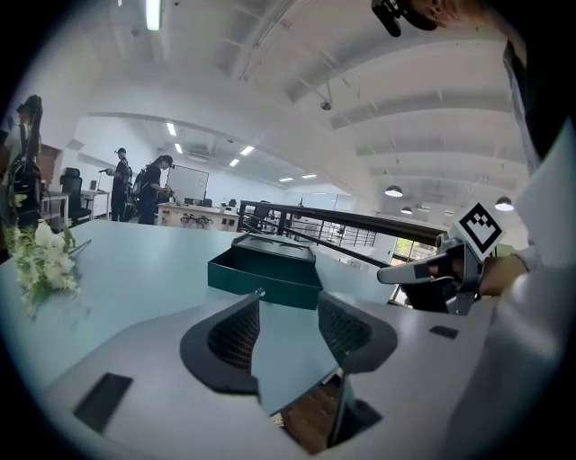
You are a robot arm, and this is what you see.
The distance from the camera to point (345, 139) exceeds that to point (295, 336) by three hundred forty-five centimetres.
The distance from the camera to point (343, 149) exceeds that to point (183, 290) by three hundred fifty-four centimetres.
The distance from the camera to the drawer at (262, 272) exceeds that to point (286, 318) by fifteen centimetres.
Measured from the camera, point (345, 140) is three hundred sixty-six centimetres away.
